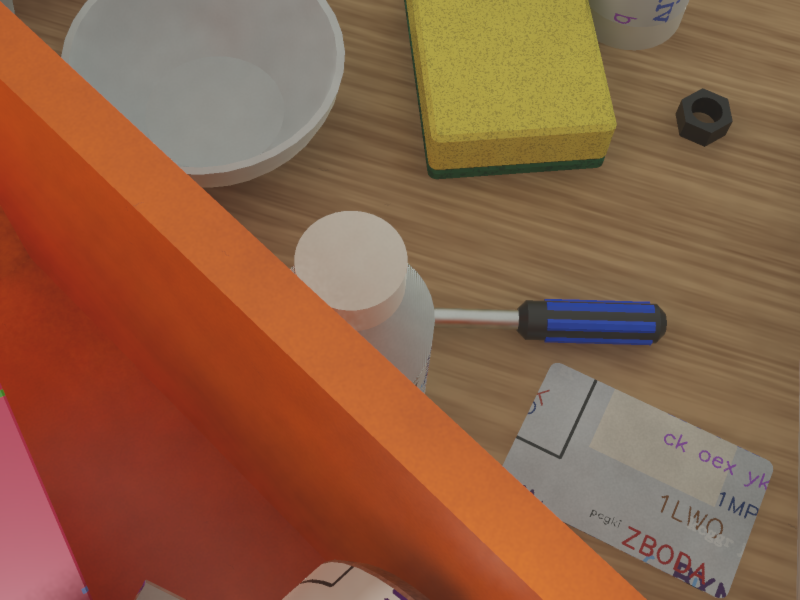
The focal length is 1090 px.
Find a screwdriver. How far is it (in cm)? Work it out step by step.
Pixel: (567, 321)
Opposite edges: (549, 342), (550, 299)
Span in pixels = √((550 - 549)² + (342 - 299)²) = 43 px
Real span ≈ 1.6 cm
Distance = focal length · real span / span in pixels = 1090 · 1.6 / 43 = 40.6 cm
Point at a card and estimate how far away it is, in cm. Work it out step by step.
Pixel: (640, 478)
Opposite edges: (523, 423), (749, 532)
Span in pixels = √((749 - 523)² + (532 - 423)²) = 251 px
Real span ≈ 8.6 cm
Distance = focal length · real span / span in pixels = 1090 · 8.6 / 251 = 37.3 cm
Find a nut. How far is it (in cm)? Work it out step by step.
Pixel: (708, 107)
Opposite edges: (679, 107), (728, 127)
Span in pixels = √((728 - 679)² + (127 - 107)²) = 53 px
Real span ≈ 2.1 cm
Distance = focal length · real span / span in pixels = 1090 · 2.1 / 53 = 43.2 cm
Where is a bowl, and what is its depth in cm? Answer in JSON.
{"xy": [214, 77], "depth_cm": 45.1}
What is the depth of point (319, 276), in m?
0.287
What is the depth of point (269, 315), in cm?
22.1
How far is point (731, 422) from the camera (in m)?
0.395
